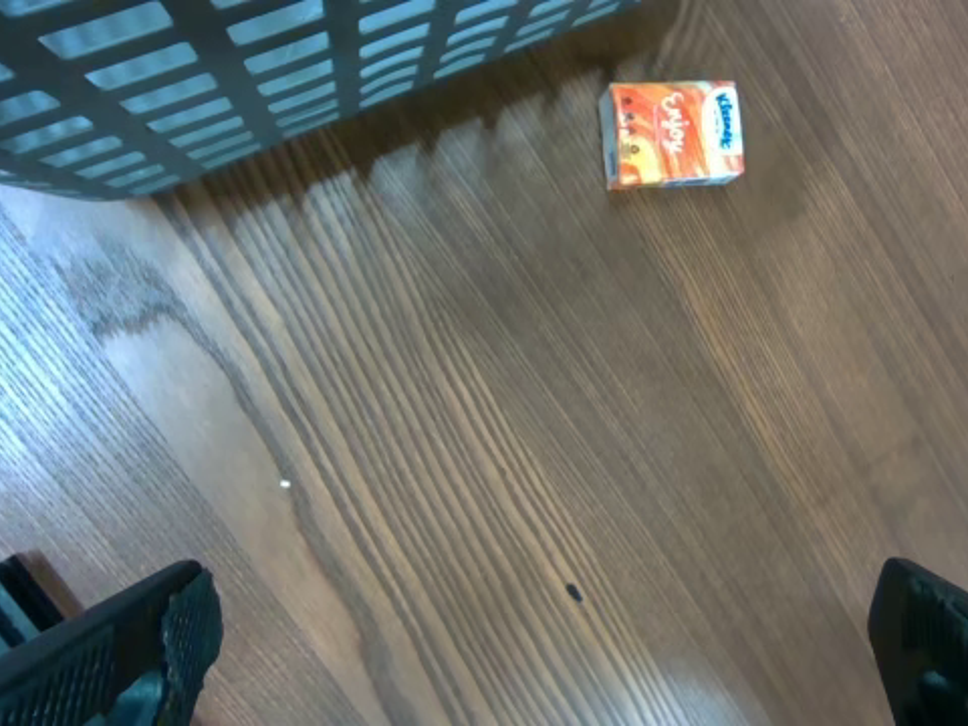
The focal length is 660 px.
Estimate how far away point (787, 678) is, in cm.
39.8
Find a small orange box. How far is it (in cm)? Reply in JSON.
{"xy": [672, 122], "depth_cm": 34.6}
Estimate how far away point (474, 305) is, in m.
0.352
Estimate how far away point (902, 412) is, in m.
0.413
